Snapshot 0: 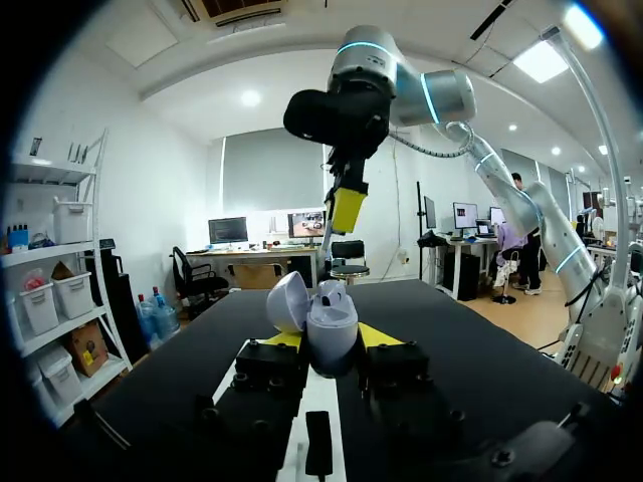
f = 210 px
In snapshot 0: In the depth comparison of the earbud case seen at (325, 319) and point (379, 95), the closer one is the earbud case seen at (325, 319).
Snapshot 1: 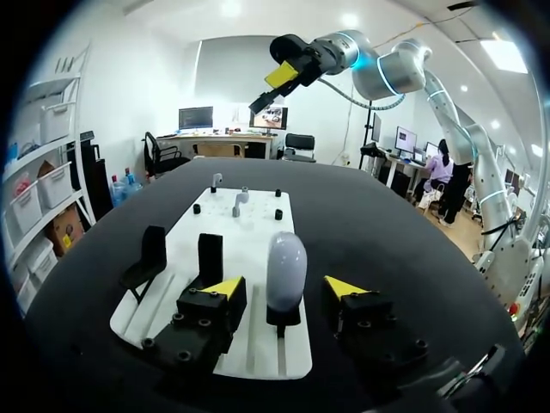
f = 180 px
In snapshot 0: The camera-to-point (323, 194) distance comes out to two hundred eighty-four centimetres.
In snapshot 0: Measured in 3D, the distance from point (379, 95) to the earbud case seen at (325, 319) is twenty-five centimetres.
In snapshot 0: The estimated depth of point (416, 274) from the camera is two hundred ninety-three centimetres.
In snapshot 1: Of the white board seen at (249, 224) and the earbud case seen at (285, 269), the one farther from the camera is the white board.
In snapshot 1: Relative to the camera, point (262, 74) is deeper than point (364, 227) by one hundred ninety-two centimetres.
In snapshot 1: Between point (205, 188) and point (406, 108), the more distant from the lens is point (406, 108).
